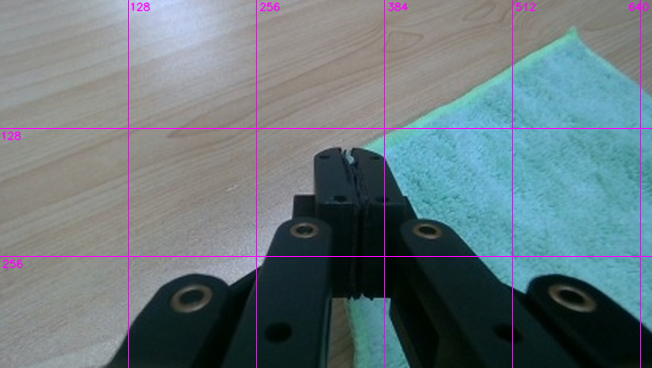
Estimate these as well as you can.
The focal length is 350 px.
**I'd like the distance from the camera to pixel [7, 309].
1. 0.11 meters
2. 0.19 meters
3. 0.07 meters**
1. 0.11 meters

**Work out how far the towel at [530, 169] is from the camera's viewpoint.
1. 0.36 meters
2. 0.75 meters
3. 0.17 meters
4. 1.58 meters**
3. 0.17 meters

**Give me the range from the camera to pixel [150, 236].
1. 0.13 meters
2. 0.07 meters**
1. 0.13 meters

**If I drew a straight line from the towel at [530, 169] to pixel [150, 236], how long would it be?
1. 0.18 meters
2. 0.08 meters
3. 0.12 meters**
1. 0.18 meters

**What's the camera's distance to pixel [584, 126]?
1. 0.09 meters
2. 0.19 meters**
2. 0.19 meters

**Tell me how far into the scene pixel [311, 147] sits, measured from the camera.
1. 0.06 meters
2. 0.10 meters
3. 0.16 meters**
3. 0.16 meters

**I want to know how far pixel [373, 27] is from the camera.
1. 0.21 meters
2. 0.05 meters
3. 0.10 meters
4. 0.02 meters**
1. 0.21 meters

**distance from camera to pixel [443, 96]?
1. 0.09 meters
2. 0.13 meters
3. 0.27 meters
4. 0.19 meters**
4. 0.19 meters

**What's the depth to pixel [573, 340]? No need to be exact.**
0.05 meters

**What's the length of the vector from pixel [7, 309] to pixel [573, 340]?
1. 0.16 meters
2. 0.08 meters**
1. 0.16 meters

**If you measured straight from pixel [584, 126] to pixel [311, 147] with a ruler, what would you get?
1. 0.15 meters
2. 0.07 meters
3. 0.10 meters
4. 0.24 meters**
1. 0.15 meters

